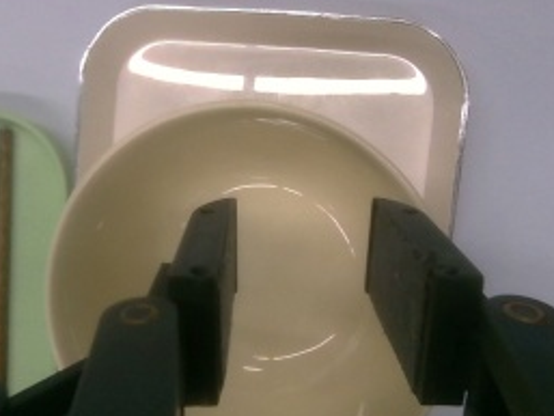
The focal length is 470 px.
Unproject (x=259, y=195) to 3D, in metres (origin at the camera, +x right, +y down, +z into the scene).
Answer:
(-0.007, -0.005, 0.188)

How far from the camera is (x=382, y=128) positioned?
19.0cm

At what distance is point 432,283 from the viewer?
7.1cm

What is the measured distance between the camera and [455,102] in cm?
18.6

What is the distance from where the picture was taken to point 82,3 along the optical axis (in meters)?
0.198

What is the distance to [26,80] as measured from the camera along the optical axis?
20.5 centimetres

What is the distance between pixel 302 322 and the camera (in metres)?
0.189

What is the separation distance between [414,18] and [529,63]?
1.86 inches

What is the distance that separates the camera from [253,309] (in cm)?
19.1

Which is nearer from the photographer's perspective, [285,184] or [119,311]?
[119,311]

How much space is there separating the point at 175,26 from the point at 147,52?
0.053 ft

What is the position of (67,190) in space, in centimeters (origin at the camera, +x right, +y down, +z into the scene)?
(-9.2, -0.8, 20.1)

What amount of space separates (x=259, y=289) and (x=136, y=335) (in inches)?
5.12

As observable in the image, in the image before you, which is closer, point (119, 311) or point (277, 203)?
point (119, 311)

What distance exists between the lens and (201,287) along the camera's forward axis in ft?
0.237

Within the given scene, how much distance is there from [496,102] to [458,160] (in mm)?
27

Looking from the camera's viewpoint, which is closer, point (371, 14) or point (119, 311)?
point (119, 311)

